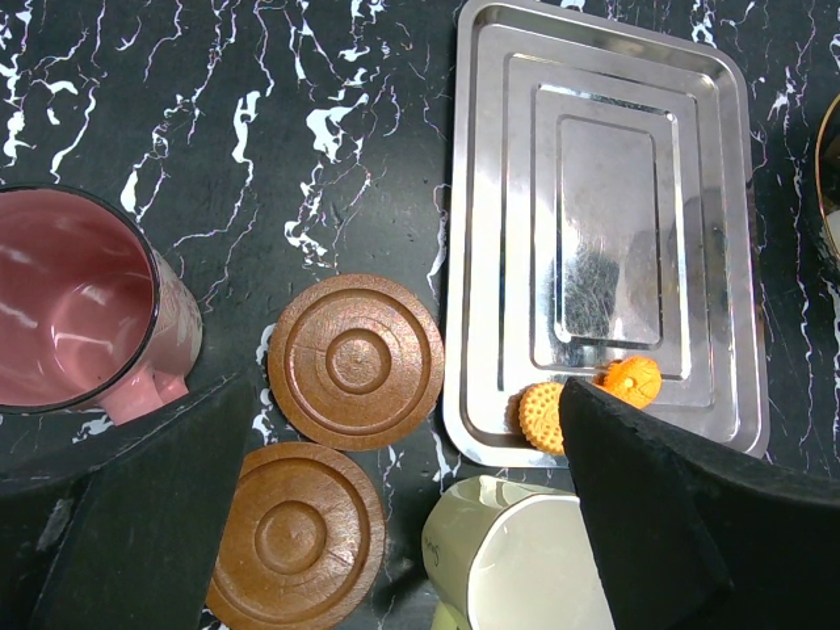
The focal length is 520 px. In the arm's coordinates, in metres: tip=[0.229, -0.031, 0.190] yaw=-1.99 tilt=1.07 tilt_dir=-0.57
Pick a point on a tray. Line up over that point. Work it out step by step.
Tray: at (601, 235)
Spot straight below the gripper: (336, 397)
Gap right in the picture ≈ 0.194 m
Gap up in the picture ≈ 0.122 m
Picture right, in the arm's axes = (cos(yaw), sin(yaw)) = (cos(-1.99), sin(-1.99)) = (-0.407, -0.913)
Picture up, in the arm's axes = (-sin(yaw), cos(yaw)) = (0.913, -0.407)
Move = gap right × picture right + gap up × picture up = 0.194 × (-0.407, -0.913) + 0.122 × (0.913, -0.407) = (0.032, -0.227) m
Target = tip + move = (0.229, -0.031) + (0.032, -0.227) = (0.261, -0.258) m
Length of the move = √(0.032² + (-0.227)²) = 0.229 m
Lined up before moving (within 0.02 m)? 0.229 ≥ 0.02, so no
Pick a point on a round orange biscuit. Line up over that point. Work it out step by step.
Round orange biscuit: at (541, 400)
Spot straight below the gripper: (336, 397)
Gap right in the picture ≈ 0.132 m
Gap up in the picture ≈ -0.001 m
Picture right, in the arm's axes = (cos(yaw), sin(yaw)) = (cos(-1.99), sin(-1.99)) = (-0.407, -0.913)
Picture up, in the arm's axes = (-sin(yaw), cos(yaw)) = (0.913, -0.407)
Move = gap right × picture right + gap up × picture up = 0.132 × (-0.407, -0.913) + (-0.001) × (0.913, -0.407) = (-0.055, -0.120) m
Target = tip + move = (0.229, -0.031) + (-0.055, -0.120) = (0.174, -0.151) m
Length of the move = √((-0.055)² + (-0.120)²) = 0.132 m
Lined up before moving (within 0.02 m)? 0.132 ≥ 0.02, so no
